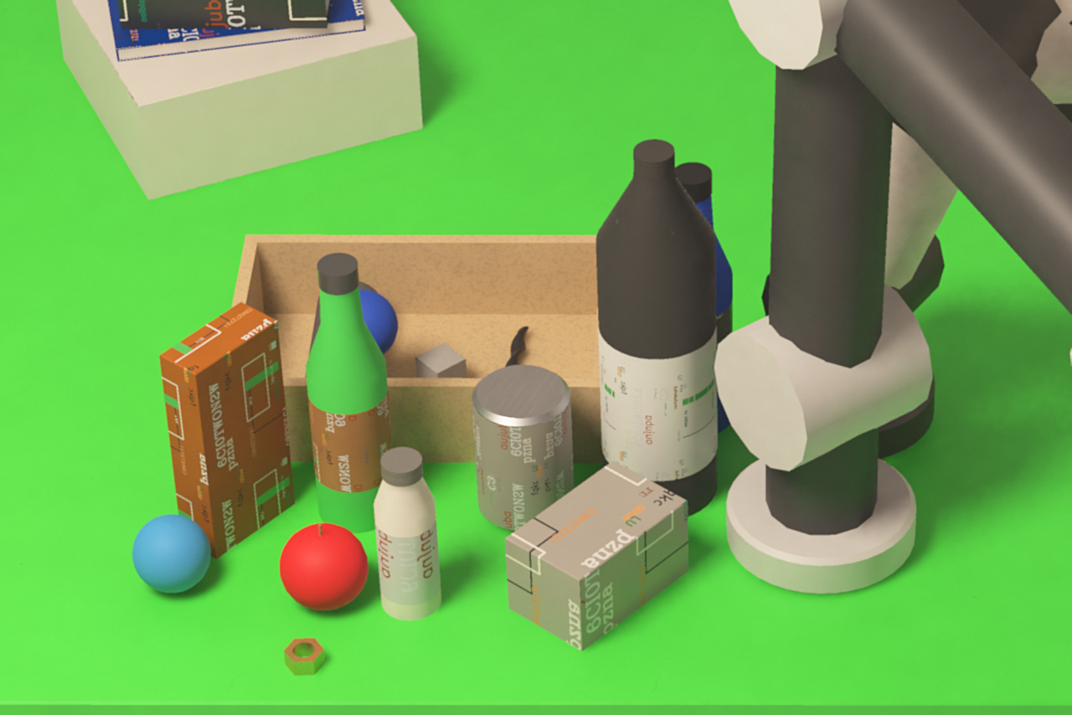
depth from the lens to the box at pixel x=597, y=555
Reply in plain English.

The box at pixel x=597, y=555 is at a depth of 2.71 m.

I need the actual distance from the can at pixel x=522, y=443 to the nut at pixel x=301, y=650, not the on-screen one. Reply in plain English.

From the can at pixel x=522, y=443 to the nut at pixel x=301, y=650 it is 0.23 m.

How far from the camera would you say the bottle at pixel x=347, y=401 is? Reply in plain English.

Looking through the camera, the bottle at pixel x=347, y=401 is about 2.77 m away.

